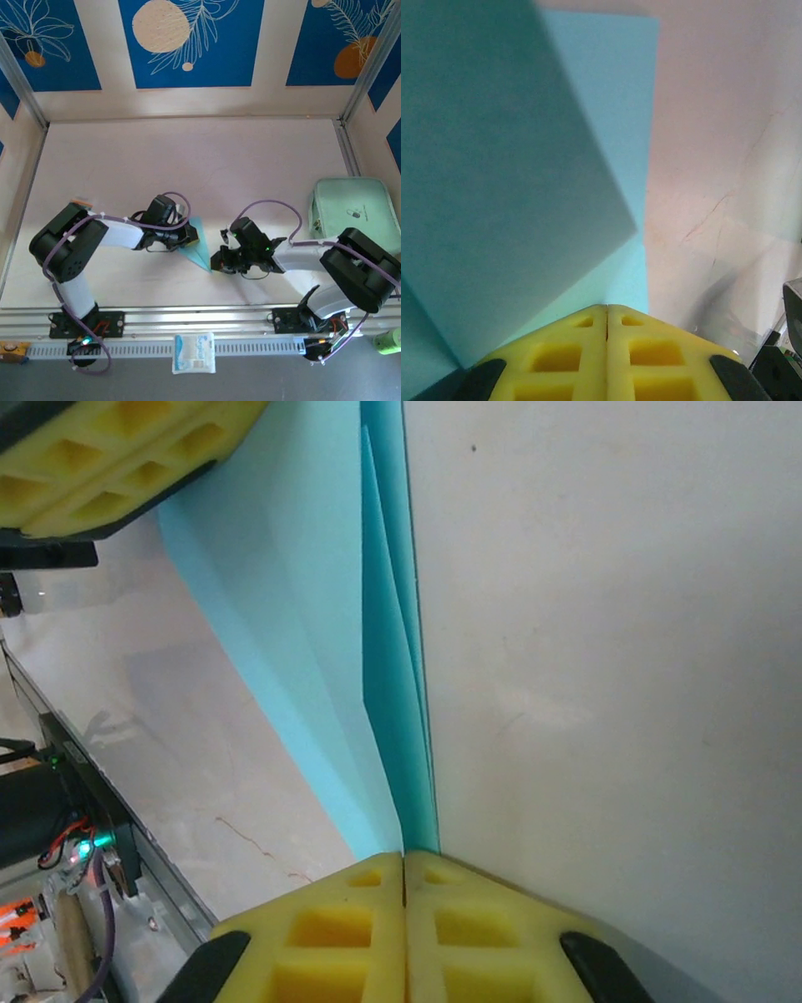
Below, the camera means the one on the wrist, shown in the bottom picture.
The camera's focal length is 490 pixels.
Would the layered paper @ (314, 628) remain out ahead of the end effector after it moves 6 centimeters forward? No.
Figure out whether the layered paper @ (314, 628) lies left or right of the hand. Left.
